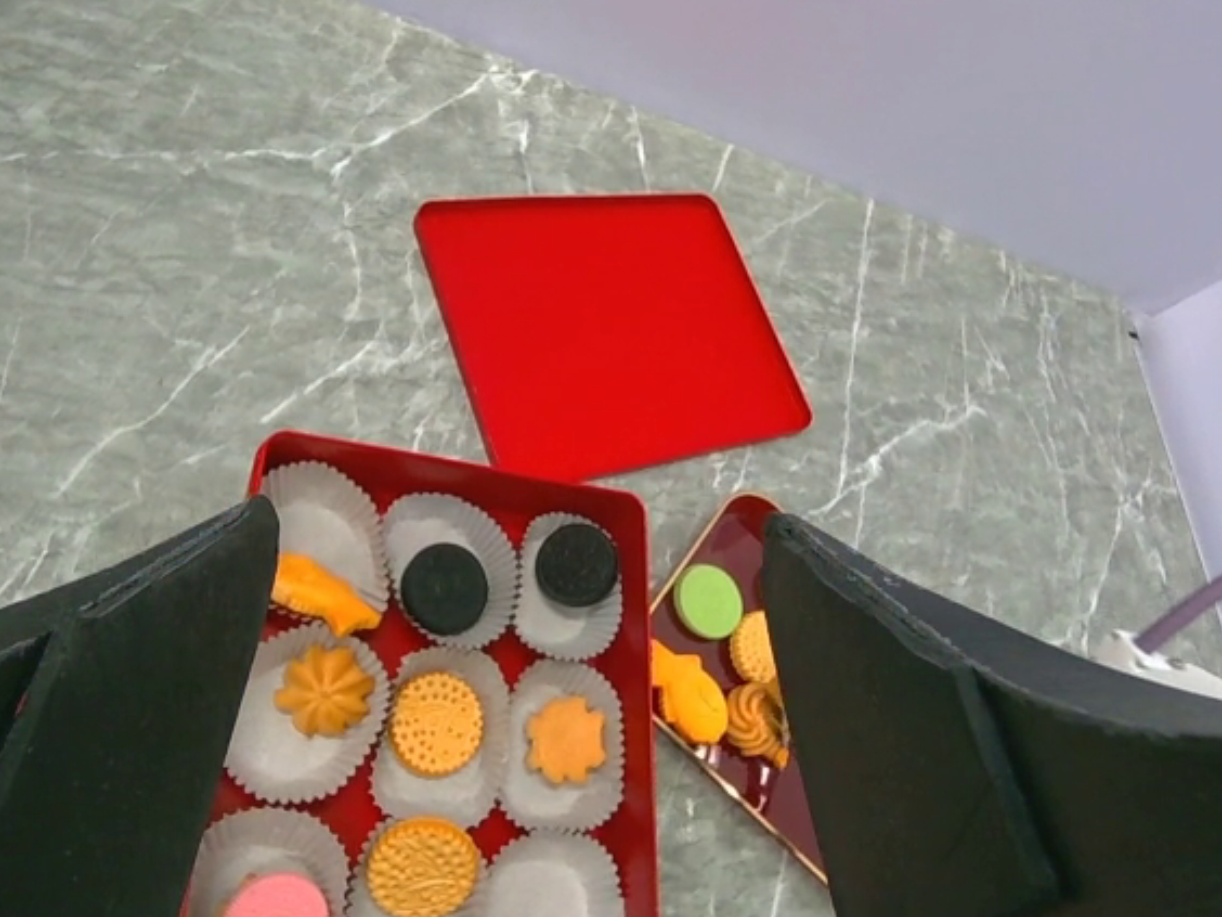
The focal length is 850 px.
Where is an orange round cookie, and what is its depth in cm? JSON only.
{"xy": [425, 859], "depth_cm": 36.9}
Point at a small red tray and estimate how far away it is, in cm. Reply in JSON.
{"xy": [772, 794], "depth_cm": 47.6}
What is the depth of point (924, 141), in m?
0.71
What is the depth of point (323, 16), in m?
0.58
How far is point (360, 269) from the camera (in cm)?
51.2
